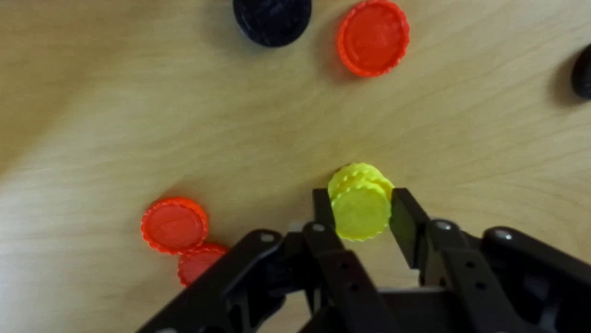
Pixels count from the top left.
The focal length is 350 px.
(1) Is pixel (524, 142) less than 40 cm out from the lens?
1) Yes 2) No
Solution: 1) Yes
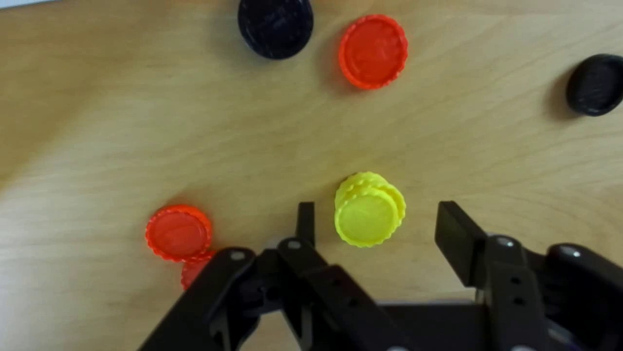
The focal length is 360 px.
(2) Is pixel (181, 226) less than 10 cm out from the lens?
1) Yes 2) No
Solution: 2) No
